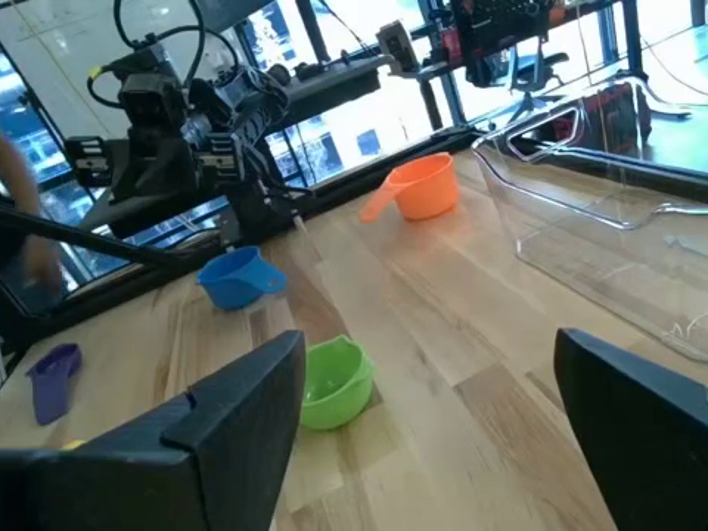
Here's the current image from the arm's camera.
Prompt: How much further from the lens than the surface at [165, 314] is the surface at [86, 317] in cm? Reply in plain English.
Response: The additional distance from the camera to the surface at [86, 317], beyond the surface at [165, 314], is 10.0 centimetres.

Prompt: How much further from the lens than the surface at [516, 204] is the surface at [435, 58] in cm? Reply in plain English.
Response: The additional distance from the camera to the surface at [435, 58], beyond the surface at [516, 204], is 198.0 centimetres.

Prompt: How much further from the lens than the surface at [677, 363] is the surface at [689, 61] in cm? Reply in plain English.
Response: The additional distance from the camera to the surface at [689, 61], beyond the surface at [677, 363], is 315.8 centimetres.

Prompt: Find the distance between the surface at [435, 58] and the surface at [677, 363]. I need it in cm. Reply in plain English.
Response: The real-world distance between the surface at [435, 58] and the surface at [677, 363] is approximately 253.6 centimetres.

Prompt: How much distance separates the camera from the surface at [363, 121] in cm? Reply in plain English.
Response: Along the camera's viewing axis, the surface at [363, 121] is 304.9 centimetres out.

